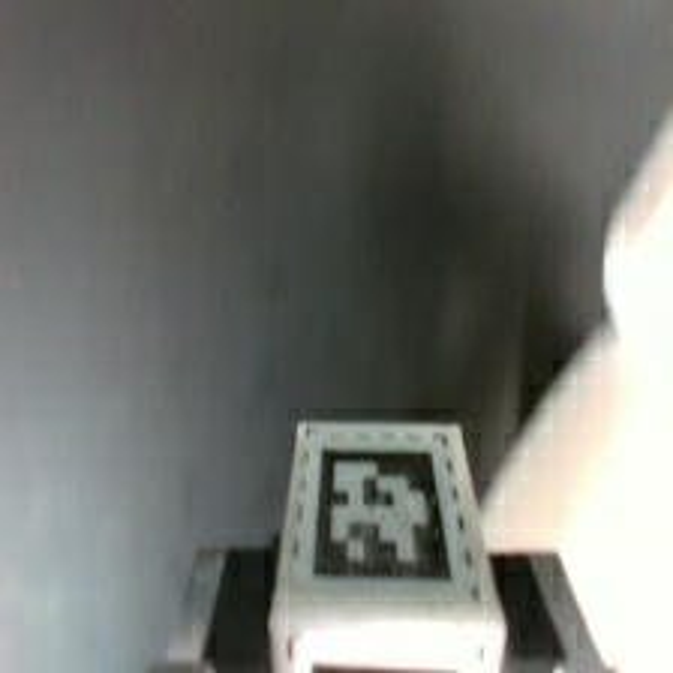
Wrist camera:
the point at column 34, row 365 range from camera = 203 mm
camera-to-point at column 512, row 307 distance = 207 mm
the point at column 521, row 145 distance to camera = 193 mm
